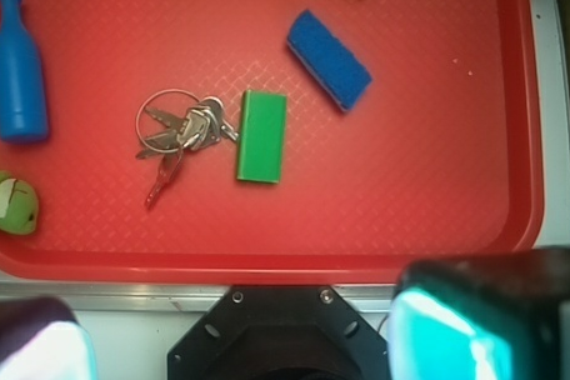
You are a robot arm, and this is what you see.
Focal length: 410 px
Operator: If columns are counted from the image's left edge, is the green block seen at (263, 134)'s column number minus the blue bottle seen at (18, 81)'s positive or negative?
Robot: Positive.
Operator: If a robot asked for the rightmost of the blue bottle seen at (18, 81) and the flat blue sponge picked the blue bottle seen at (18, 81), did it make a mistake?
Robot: Yes.
